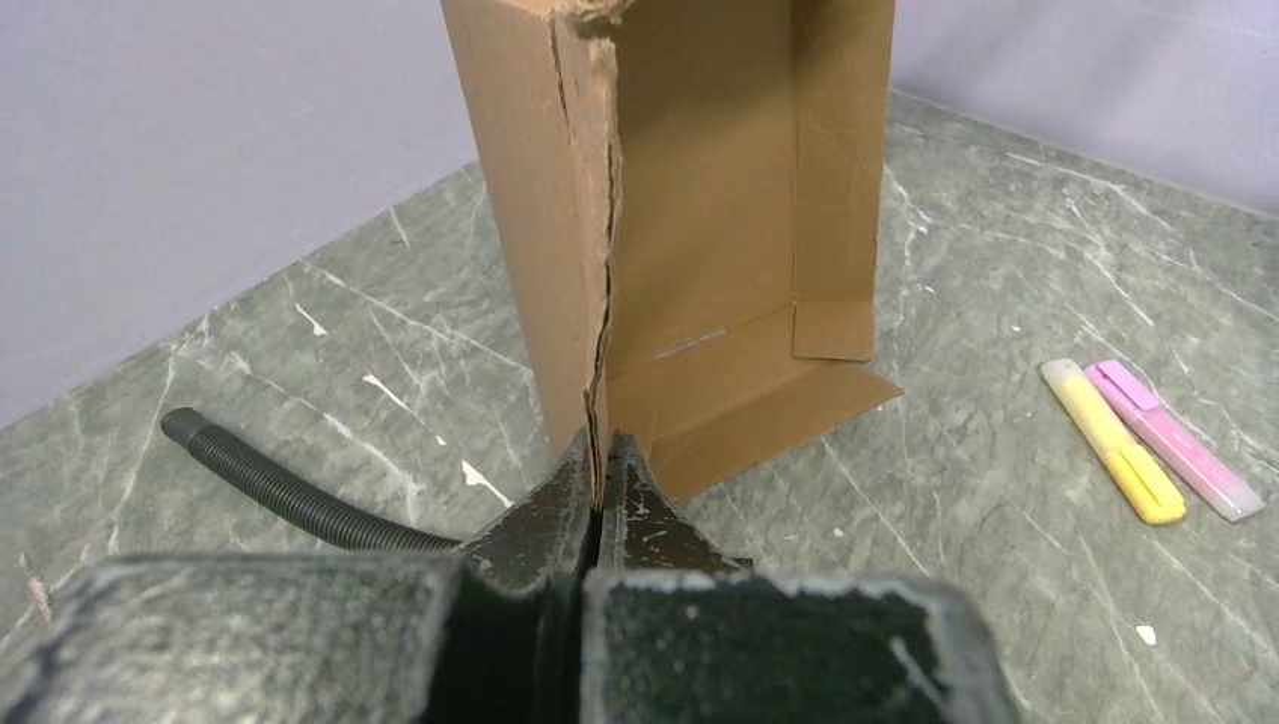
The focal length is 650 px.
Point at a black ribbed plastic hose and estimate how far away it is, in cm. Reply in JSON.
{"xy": [335, 521], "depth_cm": 37.9}
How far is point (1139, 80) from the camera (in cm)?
59.5
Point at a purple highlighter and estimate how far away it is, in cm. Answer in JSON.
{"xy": [1214, 481], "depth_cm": 37.7}
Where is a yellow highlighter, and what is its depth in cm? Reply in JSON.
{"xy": [1134, 468], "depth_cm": 38.0}
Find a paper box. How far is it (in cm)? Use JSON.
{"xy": [677, 116], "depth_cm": 37.8}
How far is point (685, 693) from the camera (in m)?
0.03
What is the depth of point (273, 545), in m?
0.39
